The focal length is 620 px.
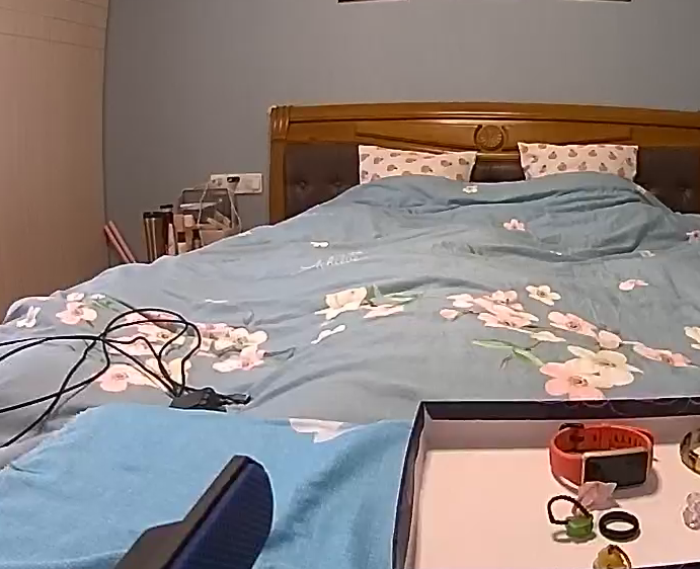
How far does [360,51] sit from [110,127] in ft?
4.197

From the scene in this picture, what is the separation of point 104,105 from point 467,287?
8.020ft

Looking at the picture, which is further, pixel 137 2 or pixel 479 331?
pixel 137 2

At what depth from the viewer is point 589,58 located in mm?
2199

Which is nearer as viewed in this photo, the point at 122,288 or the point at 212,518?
the point at 212,518

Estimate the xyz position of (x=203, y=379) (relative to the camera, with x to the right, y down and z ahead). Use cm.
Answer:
(-20.6, 12.6, 83.7)

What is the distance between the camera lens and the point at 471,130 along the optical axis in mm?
2301

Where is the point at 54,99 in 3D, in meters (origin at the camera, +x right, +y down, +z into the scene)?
(-1.350, -0.775, 2.452)

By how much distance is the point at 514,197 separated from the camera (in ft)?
6.619

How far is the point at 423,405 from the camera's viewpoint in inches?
16.39

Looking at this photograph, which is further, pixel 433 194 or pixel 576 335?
pixel 433 194

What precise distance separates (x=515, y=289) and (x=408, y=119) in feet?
4.872

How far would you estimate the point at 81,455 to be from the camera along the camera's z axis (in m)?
0.407

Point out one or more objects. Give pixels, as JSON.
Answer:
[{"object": "black ring", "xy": [618, 523]}, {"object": "black cable", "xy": [66, 363]}, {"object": "orange watch", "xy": [601, 452]}]

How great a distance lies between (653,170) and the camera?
6.832 ft

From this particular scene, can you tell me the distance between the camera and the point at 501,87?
2.315 m

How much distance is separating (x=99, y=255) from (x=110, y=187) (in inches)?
12.68

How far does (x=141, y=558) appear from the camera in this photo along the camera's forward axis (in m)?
0.084
